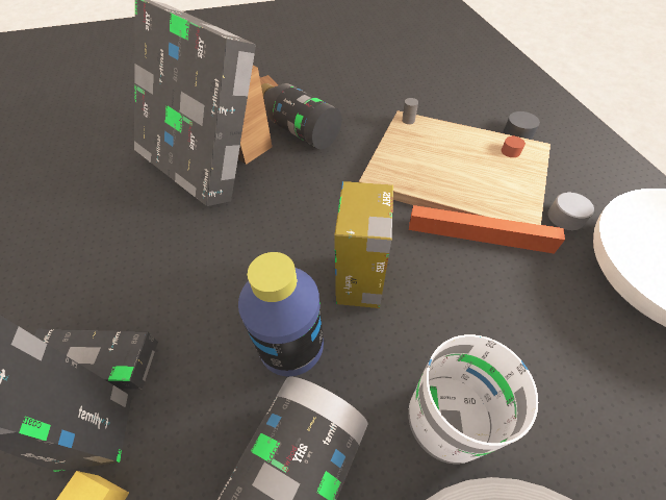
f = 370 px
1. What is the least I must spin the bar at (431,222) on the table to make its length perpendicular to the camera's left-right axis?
about 75°
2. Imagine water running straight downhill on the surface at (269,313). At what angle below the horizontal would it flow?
about 56°
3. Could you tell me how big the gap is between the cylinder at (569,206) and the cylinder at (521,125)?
about 0.112 meters
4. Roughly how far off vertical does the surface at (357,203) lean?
about 90°
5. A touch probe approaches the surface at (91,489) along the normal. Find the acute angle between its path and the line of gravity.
about 0°
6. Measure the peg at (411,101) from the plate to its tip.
about 0.028 meters
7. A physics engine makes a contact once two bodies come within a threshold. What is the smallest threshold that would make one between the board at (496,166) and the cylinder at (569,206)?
about 0.009 meters
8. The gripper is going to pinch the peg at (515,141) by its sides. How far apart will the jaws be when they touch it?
about 0.023 meters
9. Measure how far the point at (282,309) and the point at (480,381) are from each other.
about 0.162 meters
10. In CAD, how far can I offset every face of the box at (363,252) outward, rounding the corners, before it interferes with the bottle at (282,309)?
about 0.027 meters
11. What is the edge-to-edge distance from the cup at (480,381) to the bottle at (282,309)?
about 0.080 meters
